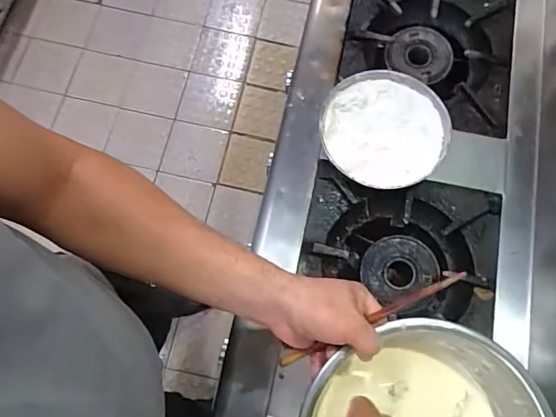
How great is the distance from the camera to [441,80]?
0.861 metres

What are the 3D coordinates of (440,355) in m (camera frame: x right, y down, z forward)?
(0.186, 0.168, 0.534)

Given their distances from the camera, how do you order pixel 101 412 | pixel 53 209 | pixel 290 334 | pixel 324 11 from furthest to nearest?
1. pixel 324 11
2. pixel 290 334
3. pixel 53 209
4. pixel 101 412

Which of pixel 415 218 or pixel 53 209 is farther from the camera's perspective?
pixel 415 218

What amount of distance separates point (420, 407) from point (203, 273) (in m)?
0.300

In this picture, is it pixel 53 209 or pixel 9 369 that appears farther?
pixel 53 209

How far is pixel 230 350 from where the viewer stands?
683mm

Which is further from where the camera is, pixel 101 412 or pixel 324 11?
pixel 324 11

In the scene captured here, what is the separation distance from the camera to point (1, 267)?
28.9 cm

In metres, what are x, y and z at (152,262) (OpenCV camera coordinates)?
(-0.117, 0.051, 0.436)

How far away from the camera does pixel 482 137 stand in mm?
777

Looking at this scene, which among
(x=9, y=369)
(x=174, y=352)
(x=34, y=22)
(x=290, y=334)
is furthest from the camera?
(x=34, y=22)

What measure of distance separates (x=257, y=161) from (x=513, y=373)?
4.002 ft

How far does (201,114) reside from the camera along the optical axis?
1.655m

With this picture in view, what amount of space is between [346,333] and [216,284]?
130 mm

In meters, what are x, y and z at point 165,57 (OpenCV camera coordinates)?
(-0.415, -0.559, 1.731)

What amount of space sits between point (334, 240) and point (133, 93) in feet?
3.951

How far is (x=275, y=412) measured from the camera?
2.200 feet

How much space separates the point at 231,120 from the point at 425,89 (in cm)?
100.1

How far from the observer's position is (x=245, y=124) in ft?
5.436

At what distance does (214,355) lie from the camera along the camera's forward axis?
142.5 centimetres

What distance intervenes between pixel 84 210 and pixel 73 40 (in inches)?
61.36

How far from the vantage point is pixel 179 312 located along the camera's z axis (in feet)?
4.811
